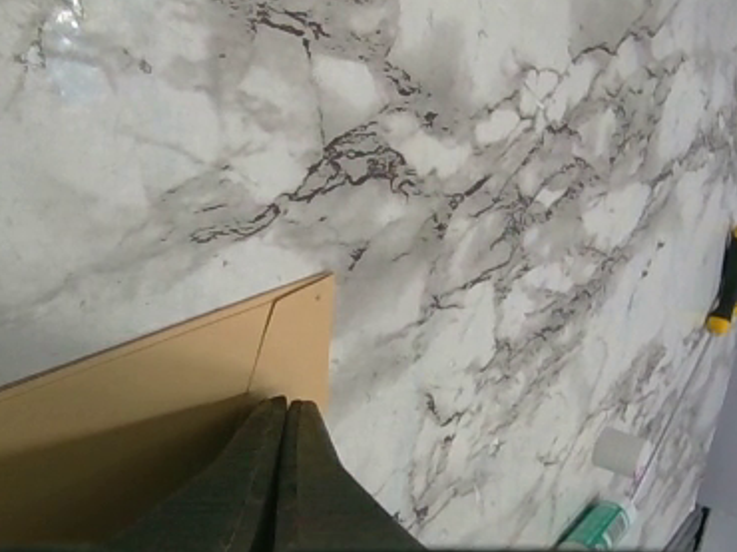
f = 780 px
**Could you check which is nearer to the camera, the spot at (307,333) or the spot at (407,537)?**
The spot at (407,537)

**The spot at (32,523) or the spot at (439,42): which one is farther away from the camera?**
The spot at (439,42)

**Distance of the spot at (407,537) relative to the spot at (240,551)?**
About 1.8 cm

